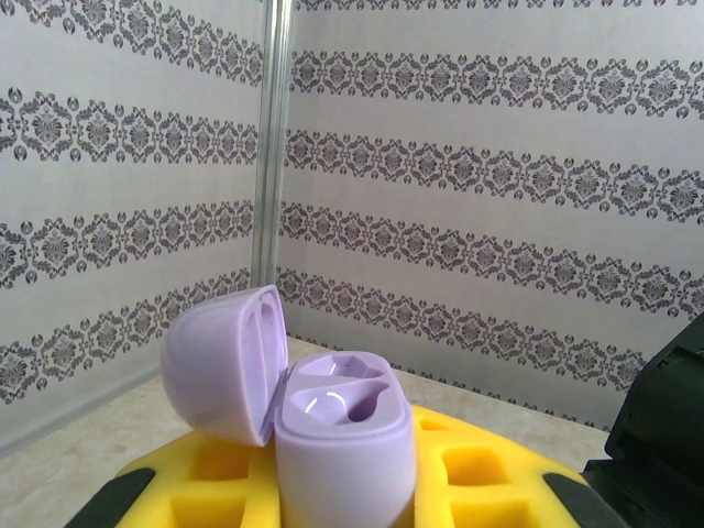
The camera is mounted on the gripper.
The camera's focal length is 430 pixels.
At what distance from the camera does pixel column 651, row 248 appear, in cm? 60.5
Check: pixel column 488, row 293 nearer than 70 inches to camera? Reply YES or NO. YES
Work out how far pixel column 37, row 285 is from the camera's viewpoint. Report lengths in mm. 483
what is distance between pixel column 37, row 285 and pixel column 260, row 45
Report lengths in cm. 52.4
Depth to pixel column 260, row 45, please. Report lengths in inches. 29.5
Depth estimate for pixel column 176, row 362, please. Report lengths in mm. 61
